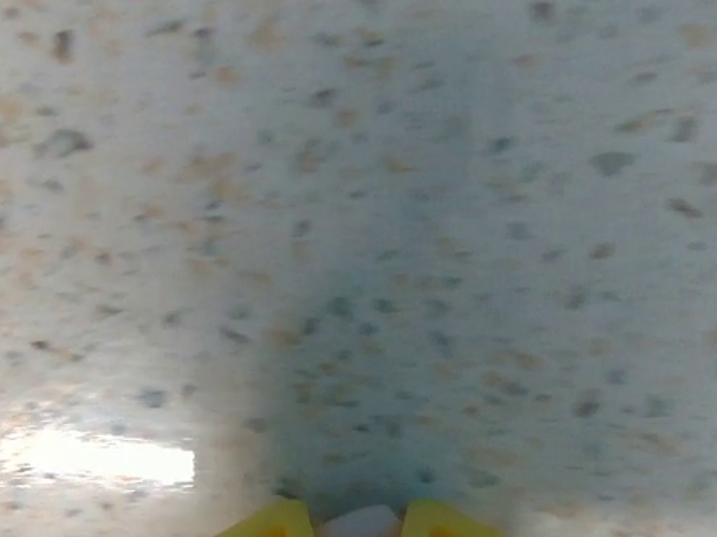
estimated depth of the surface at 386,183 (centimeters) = 8
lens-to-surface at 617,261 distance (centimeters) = 9
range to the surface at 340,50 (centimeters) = 8
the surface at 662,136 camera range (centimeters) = 8
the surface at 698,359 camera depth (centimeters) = 9
